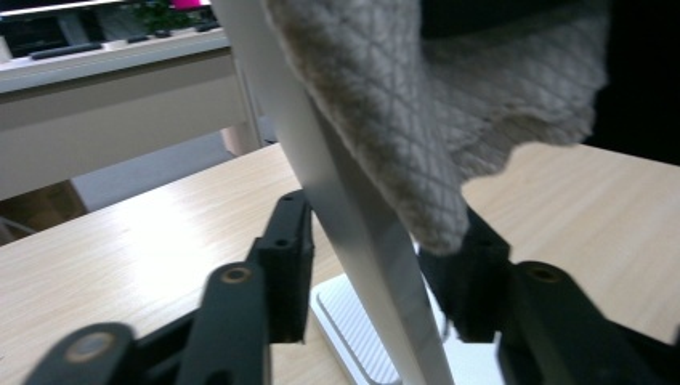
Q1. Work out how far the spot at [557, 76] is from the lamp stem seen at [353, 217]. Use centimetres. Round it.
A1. 5 centimetres

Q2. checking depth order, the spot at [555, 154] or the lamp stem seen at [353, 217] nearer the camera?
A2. The lamp stem seen at [353, 217]

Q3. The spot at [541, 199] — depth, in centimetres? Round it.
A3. 36 centimetres

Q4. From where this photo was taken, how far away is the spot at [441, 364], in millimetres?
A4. 93 millimetres

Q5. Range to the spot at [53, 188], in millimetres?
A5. 1541 millimetres

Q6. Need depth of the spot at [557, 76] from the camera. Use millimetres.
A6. 62 millimetres

